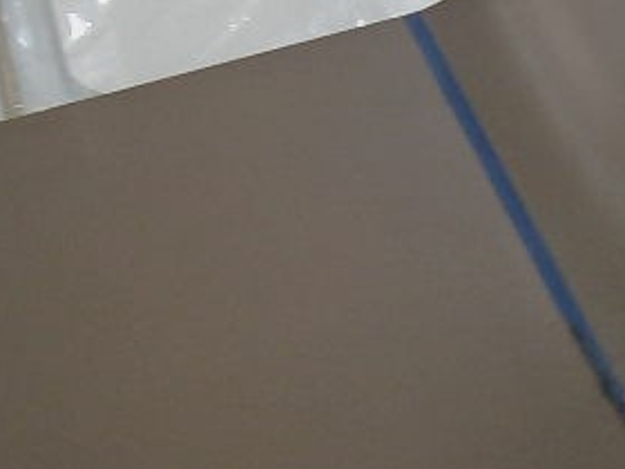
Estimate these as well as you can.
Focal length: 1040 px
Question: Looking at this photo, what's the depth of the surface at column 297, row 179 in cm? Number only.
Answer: 49.9

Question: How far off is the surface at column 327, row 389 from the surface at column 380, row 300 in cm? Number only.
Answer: 5.0

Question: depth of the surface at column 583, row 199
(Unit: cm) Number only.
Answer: 50.9

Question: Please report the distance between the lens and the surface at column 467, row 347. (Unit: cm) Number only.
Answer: 46.4

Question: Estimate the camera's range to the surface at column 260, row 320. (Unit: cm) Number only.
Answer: 46.2

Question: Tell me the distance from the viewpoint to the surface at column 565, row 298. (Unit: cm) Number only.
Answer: 48.0

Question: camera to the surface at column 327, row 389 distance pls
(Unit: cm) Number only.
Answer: 44.9

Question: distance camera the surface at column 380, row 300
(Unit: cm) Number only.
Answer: 47.2

